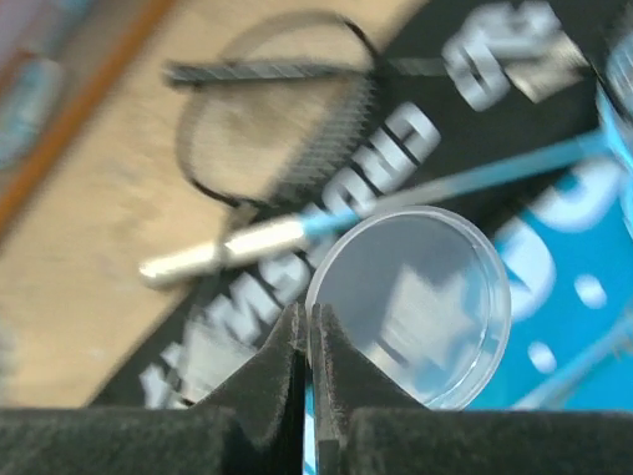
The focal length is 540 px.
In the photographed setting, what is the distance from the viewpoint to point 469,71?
511 mm

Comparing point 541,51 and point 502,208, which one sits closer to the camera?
point 502,208

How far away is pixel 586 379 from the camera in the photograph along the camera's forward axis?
0.361 m

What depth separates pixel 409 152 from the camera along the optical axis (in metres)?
0.491

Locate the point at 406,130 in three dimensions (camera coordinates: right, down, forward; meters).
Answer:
(0.084, -0.099, 0.505)

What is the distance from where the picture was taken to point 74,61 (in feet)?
2.332

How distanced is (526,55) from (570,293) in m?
0.228

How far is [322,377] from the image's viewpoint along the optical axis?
9.3cm

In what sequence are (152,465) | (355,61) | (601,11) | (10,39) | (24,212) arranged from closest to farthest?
(152,465)
(601,11)
(355,61)
(24,212)
(10,39)

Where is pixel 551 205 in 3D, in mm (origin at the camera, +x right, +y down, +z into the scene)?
(187, -26, 430)

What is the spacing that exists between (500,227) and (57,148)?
0.505 m

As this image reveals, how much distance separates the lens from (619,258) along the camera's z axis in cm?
39.5

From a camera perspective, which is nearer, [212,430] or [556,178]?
[212,430]

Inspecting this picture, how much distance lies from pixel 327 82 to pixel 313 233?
0.164 m

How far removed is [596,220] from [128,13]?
0.628 m

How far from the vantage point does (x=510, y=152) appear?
0.454 m

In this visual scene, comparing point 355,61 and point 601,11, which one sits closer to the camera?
point 601,11

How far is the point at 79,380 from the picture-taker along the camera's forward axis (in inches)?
19.61

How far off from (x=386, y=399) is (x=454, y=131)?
0.436 metres

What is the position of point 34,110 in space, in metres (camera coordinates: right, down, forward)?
(-0.347, -0.156, 0.666)

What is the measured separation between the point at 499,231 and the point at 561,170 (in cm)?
7.2

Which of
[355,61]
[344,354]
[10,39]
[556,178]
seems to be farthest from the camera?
[10,39]

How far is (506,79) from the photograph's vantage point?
1.617 ft
